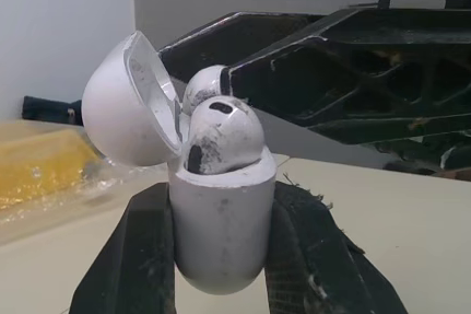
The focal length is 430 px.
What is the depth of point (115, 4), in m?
0.88
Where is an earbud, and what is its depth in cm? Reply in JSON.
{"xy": [226, 134], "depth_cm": 7.2}
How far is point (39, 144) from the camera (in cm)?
51.5
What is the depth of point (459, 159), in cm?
11.1
